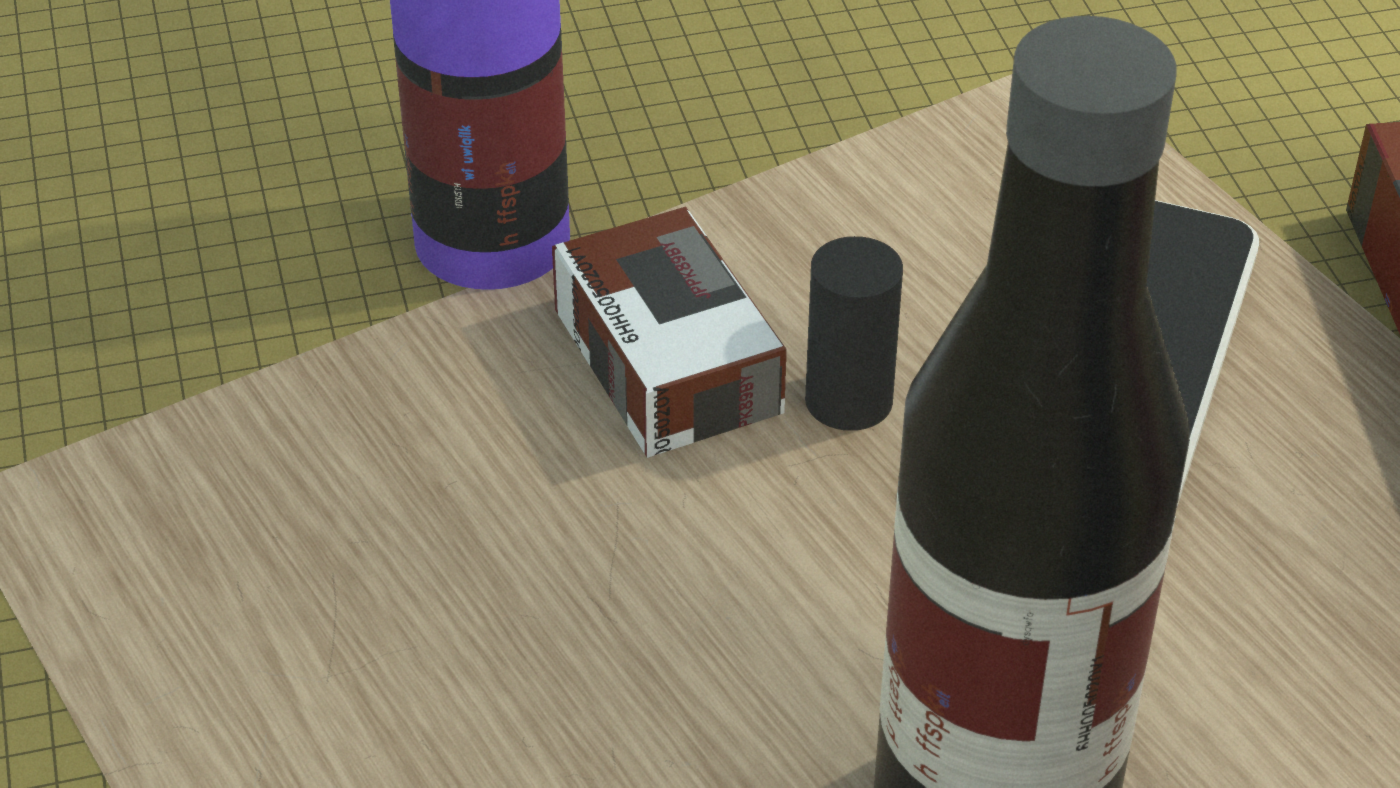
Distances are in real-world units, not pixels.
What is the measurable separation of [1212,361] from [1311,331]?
0.041m

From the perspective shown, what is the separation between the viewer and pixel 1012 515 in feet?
1.684

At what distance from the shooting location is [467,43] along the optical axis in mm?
706

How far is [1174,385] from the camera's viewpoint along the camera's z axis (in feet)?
1.710

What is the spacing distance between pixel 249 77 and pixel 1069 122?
17.55 inches

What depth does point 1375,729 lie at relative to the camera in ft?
2.130

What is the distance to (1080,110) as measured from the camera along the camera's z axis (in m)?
0.459

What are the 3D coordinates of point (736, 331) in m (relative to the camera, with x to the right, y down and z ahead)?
(0.010, -0.018, 0.717)

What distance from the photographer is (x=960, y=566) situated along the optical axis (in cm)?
53.1

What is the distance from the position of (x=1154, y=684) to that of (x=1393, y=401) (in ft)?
0.440

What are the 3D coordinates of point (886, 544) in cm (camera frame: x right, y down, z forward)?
(5.1, 4.1, 69.5)

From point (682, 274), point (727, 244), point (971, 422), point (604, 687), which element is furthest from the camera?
point (727, 244)

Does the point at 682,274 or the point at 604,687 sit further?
the point at 682,274

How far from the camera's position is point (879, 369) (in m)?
0.713

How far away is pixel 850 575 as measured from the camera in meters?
0.687

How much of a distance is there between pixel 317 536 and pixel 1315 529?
0.275 metres

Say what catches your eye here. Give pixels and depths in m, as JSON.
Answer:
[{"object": "bottle", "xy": [1042, 448], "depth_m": 0.506}, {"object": "cylinder", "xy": [853, 332], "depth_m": 0.700}]

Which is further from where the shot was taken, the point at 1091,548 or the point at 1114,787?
the point at 1114,787
